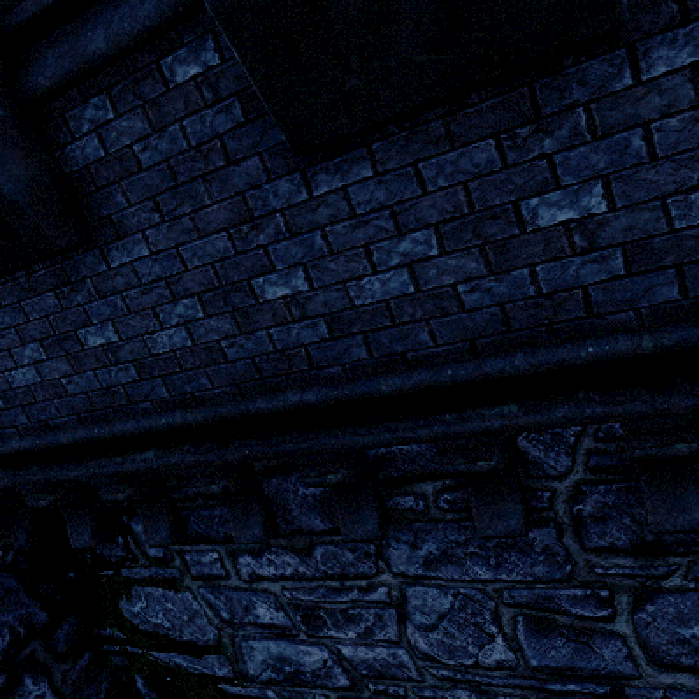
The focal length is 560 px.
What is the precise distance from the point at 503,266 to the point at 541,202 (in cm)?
33

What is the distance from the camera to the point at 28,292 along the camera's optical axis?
3.86m

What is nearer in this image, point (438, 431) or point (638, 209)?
point (638, 209)

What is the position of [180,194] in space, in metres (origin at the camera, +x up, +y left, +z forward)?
(0.87, 0.93, 3.06)

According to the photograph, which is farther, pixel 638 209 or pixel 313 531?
pixel 313 531

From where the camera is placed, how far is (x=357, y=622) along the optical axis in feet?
15.7

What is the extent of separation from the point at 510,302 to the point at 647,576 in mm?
2171

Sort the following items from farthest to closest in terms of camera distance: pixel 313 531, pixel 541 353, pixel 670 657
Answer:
pixel 313 531 > pixel 670 657 > pixel 541 353

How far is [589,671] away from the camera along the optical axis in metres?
4.07

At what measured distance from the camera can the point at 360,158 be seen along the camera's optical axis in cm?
260

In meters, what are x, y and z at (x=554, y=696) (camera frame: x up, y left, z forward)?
(-2.53, -1.51, 4.29)

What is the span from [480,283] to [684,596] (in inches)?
97.6

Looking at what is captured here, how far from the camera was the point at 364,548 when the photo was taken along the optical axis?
439 cm

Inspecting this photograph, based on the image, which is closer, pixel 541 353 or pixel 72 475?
pixel 541 353

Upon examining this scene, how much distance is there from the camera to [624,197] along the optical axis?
7.42ft

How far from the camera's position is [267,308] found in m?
3.17

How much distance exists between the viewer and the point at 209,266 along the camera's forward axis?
3.19 metres

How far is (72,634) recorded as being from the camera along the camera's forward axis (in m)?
6.43

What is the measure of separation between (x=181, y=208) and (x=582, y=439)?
2.67m

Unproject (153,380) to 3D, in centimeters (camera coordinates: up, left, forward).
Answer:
(-19, 129, 376)

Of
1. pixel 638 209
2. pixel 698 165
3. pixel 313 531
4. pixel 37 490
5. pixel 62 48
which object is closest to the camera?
pixel 698 165

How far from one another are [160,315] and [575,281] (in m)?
2.40

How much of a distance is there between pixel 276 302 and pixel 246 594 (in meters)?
3.22
